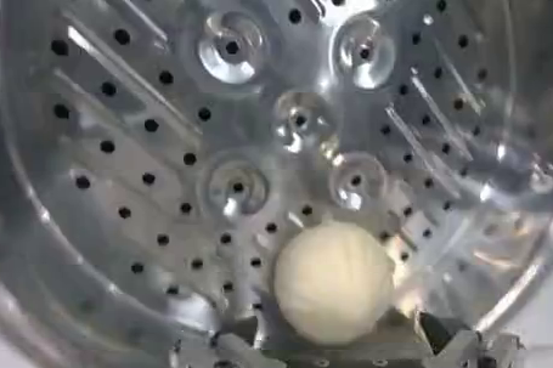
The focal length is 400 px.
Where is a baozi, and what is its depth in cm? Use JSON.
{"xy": [333, 282], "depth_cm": 21.7}
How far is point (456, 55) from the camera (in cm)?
23.7
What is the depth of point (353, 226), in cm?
23.4
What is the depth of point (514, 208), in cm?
24.7
